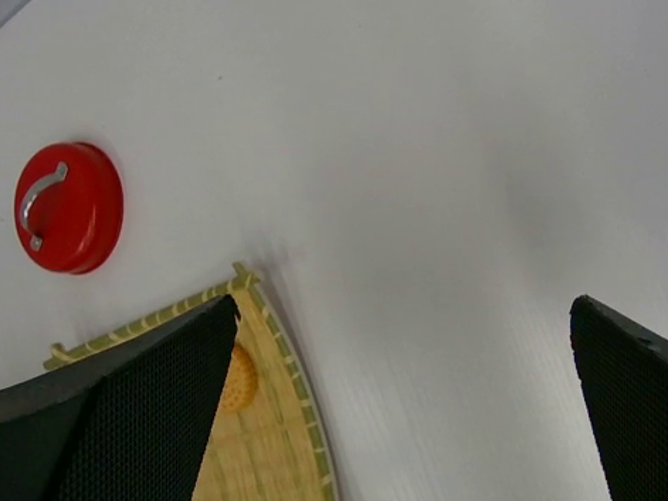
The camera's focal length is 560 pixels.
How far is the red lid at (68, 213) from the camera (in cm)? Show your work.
Real size ≈ 10.2 cm
Edge pixels: (68, 144), (68, 271)
Size in pixels = 271 − 144 = 127 px
Depth = focal length × real size ÷ size in pixels = 560 × 10.2 ÷ 127 = 45.0 cm
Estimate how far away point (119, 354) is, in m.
0.10
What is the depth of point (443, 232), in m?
0.33
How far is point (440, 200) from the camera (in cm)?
33.3
